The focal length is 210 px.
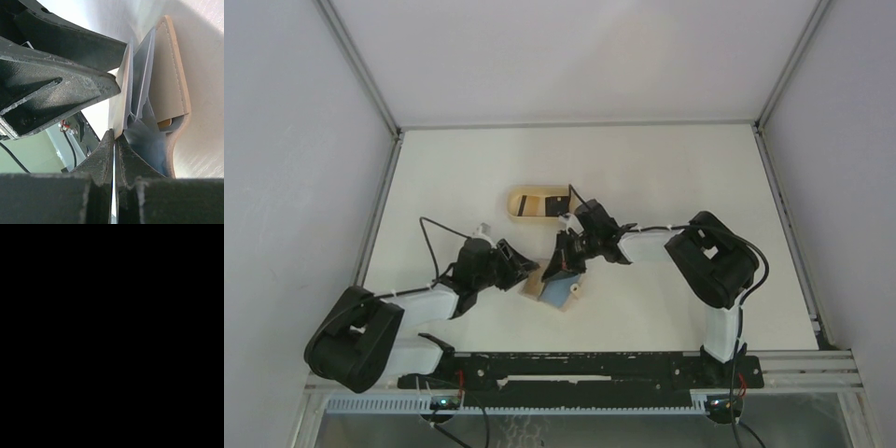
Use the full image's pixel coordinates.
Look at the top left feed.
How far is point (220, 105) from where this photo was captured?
0.373 ft

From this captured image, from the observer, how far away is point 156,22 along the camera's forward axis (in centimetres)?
13.2

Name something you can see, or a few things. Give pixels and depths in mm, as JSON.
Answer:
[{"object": "thin credit card", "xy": [123, 93], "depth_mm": 130}, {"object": "blue pockets", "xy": [147, 136], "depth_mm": 141}]

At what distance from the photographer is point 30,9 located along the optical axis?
6.23 inches

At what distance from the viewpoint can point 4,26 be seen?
161mm

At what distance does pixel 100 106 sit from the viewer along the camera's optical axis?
0.890 ft

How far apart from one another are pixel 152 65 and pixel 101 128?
18.4 centimetres

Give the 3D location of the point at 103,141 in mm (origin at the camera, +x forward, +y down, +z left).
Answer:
(117, 17, 5)

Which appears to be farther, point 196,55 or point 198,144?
point 198,144

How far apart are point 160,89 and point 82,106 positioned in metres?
0.05

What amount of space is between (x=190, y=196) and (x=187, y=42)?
4.14 inches

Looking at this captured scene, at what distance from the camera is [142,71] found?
0.421 ft

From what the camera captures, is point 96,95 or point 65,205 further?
point 96,95

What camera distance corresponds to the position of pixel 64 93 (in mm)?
131

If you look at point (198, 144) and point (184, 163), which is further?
point (184, 163)

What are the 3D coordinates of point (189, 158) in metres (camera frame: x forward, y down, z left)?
(0.155, 0.035, -0.059)

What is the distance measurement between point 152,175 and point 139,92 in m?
0.07

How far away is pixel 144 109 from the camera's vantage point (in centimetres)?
13.7
